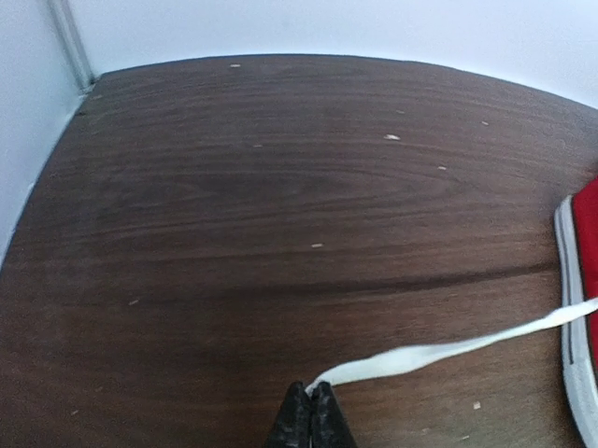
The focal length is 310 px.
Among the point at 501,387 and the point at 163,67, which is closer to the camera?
the point at 501,387

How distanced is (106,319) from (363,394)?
16.9 cm

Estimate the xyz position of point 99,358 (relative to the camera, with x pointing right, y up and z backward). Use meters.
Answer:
(-0.132, -0.080, -0.159)

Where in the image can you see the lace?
(439, 353)

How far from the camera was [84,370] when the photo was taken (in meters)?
0.154

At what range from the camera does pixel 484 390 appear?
163mm

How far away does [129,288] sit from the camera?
7.37 inches

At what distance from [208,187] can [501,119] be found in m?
0.349

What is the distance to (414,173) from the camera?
259 millimetres

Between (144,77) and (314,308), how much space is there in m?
0.351

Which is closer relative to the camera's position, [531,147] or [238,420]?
[238,420]

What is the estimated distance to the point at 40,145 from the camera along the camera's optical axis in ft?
0.866

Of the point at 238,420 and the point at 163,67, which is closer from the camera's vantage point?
the point at 238,420

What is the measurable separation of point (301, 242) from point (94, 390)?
17.1 cm

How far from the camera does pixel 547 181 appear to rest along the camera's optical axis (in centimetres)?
27.4

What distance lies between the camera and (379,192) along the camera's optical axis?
0.244m

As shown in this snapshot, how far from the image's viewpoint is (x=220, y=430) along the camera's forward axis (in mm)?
146

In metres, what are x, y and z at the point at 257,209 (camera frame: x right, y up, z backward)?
(-0.036, 0.018, -0.228)
